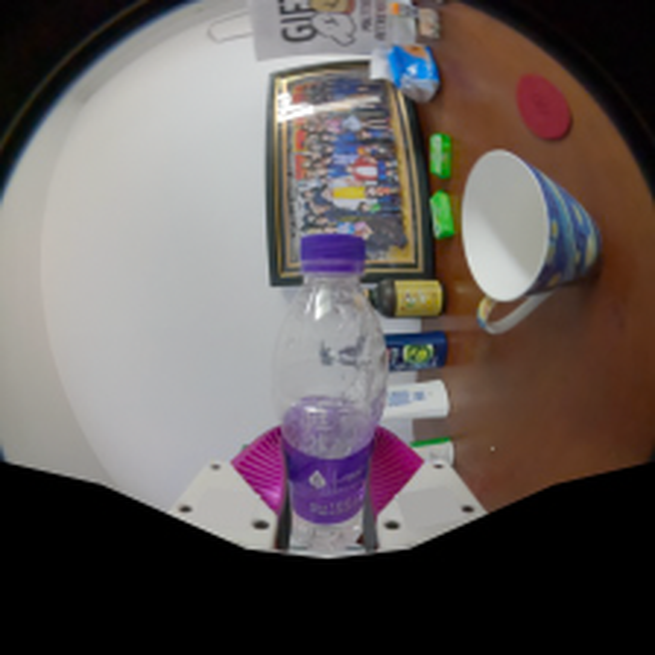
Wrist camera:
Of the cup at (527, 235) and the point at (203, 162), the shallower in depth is the cup at (527, 235).
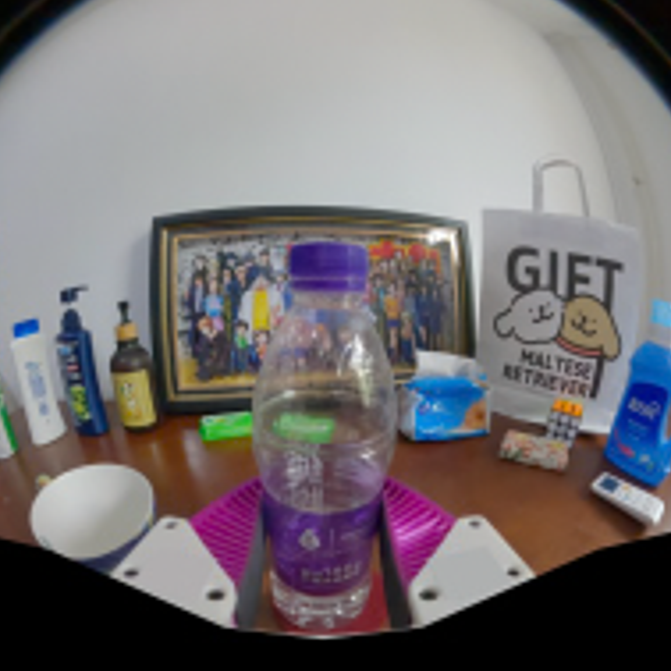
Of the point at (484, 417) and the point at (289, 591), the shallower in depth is the point at (289, 591).
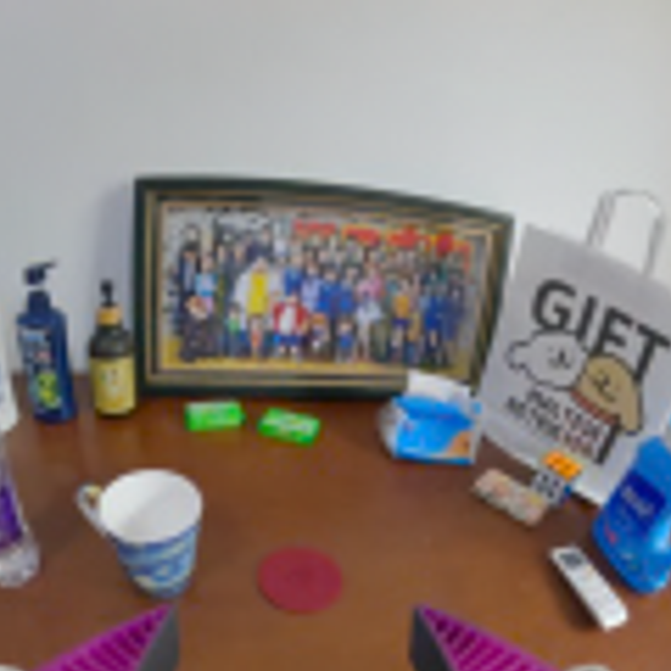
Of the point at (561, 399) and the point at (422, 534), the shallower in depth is the point at (422, 534).
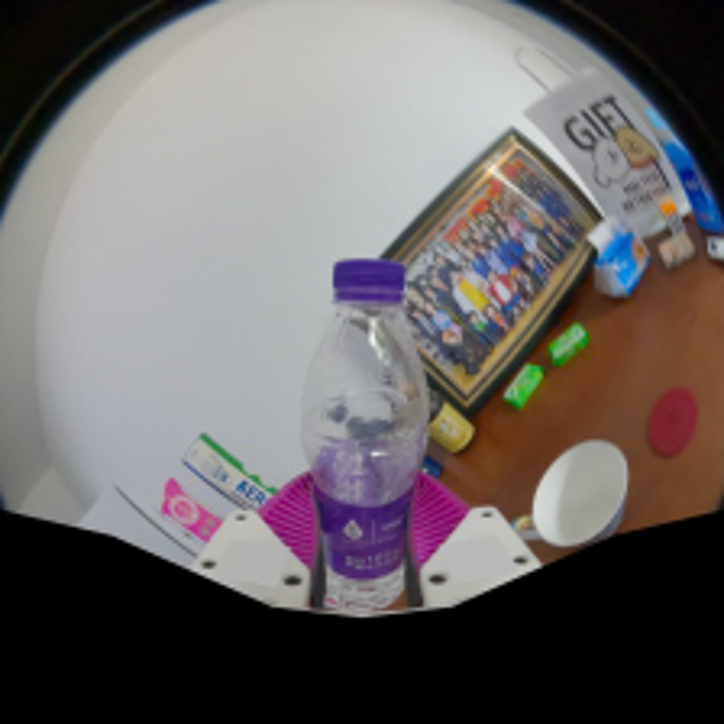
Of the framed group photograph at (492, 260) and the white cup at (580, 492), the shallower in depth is the white cup.
